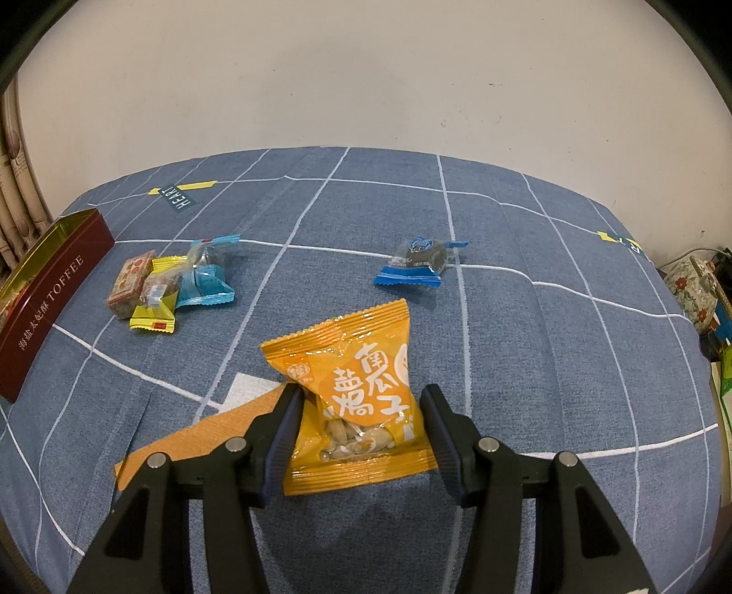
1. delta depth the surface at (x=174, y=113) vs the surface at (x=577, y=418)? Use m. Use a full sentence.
The depth gap between the surface at (x=577, y=418) and the farther surface at (x=174, y=113) is 0.206 m.
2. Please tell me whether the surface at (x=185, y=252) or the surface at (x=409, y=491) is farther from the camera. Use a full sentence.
Between the surface at (x=185, y=252) and the surface at (x=409, y=491), the greater distance from the camera belongs to the surface at (x=185, y=252).
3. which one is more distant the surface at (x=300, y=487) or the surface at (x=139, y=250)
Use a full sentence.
Between the surface at (x=300, y=487) and the surface at (x=139, y=250), the greater distance from the camera belongs to the surface at (x=139, y=250).
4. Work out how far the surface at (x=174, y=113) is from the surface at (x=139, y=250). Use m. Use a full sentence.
The distance from the surface at (x=174, y=113) to the surface at (x=139, y=250) is 0.333 m.
